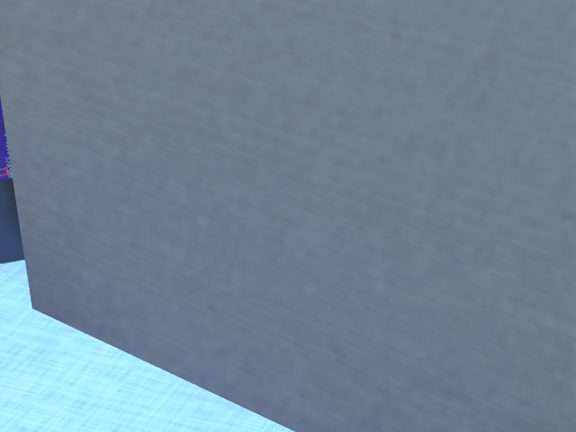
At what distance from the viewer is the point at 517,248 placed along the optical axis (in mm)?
397

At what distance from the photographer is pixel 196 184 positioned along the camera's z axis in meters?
0.479

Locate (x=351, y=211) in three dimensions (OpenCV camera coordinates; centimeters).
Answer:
(2.0, -0.2, 43.5)

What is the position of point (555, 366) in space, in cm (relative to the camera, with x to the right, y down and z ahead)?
(7.7, 4.3, 40.4)

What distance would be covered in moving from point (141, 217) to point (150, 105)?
0.154ft

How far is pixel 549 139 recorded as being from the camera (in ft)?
1.232

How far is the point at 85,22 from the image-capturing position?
19.13 inches

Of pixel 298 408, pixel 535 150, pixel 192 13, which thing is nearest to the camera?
pixel 535 150

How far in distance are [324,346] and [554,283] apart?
0.100 meters

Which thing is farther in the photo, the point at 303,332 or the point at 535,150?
the point at 303,332

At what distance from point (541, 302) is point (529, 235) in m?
0.021

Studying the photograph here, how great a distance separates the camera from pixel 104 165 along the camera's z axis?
0.509 meters

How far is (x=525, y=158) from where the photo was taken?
1.257ft

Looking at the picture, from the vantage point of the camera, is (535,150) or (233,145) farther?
(233,145)

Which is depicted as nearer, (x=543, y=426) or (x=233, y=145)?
(x=543, y=426)

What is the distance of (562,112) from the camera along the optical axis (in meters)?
0.369

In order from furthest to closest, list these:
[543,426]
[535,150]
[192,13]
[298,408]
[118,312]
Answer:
[118,312] → [298,408] → [192,13] → [543,426] → [535,150]

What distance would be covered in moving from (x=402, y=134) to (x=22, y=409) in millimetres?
193

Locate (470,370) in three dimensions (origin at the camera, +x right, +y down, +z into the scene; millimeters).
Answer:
(55, 47, 427)

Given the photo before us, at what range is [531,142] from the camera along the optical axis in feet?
1.246

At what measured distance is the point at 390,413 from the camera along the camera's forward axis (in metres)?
0.459

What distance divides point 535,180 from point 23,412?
224mm

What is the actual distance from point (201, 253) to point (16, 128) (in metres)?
0.098
